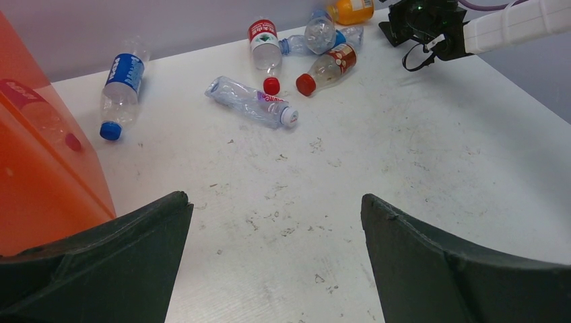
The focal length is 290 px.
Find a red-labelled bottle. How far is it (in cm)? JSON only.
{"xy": [336, 63], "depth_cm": 58.6}
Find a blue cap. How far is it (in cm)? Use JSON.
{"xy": [110, 132], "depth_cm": 47.8}
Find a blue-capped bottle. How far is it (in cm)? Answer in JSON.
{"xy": [120, 93], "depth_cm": 51.1}
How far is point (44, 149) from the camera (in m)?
0.240
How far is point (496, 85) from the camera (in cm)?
65.4
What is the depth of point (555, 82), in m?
0.633
